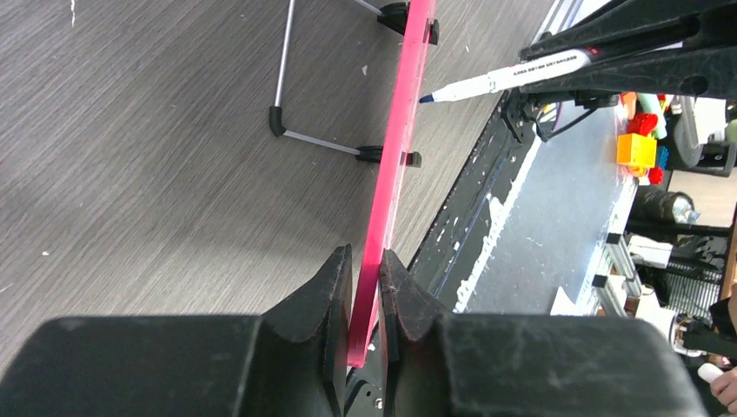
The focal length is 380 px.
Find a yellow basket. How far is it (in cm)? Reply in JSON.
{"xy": [635, 145], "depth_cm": 85.2}
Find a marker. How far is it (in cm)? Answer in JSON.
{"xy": [564, 62], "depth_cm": 17.2}
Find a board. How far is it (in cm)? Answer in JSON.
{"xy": [400, 126], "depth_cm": 12.7}
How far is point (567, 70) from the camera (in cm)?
17.5
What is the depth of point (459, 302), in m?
0.51
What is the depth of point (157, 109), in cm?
27.2
